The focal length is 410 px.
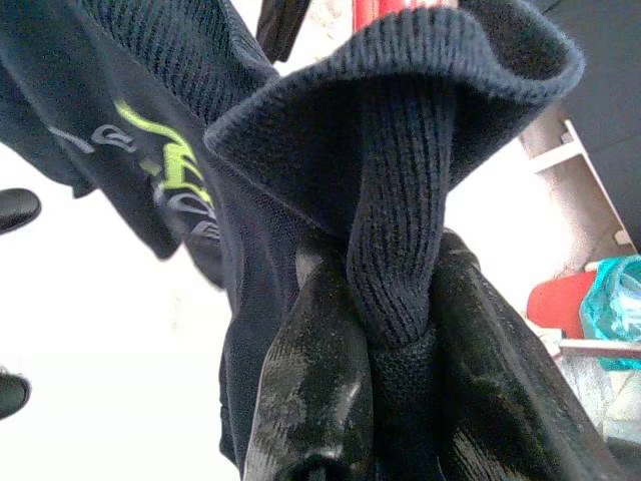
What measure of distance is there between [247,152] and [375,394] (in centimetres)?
4.3

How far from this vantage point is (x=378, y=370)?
64 millimetres

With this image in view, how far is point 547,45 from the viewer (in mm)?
64

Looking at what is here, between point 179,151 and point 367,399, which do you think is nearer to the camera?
point 367,399

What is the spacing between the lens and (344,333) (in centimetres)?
6.1

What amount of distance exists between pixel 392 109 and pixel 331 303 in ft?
0.101

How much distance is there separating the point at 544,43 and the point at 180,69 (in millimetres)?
68

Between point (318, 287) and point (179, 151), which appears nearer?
point (318, 287)

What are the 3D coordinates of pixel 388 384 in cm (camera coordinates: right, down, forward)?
(1.1, 2.4, 6.4)

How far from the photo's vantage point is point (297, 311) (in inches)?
2.58

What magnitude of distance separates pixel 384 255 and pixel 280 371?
0.023 m

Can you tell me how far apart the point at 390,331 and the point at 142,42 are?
7.3 centimetres

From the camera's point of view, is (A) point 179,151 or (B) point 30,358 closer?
(A) point 179,151

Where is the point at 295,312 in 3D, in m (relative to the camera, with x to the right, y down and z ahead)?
(-0.004, 0.012, 0.066)

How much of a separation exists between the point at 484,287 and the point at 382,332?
1.9 centimetres

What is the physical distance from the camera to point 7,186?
61.8 cm

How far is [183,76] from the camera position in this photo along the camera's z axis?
8.3 centimetres

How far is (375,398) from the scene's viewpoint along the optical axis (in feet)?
0.210

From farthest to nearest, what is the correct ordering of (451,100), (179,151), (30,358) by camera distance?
(30,358), (179,151), (451,100)

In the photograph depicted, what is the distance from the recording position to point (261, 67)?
8.4 cm

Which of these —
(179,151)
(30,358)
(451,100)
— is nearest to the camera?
(451,100)

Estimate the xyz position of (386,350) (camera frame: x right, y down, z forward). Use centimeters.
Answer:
(1.0, 1.8, 6.4)

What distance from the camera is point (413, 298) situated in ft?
0.207
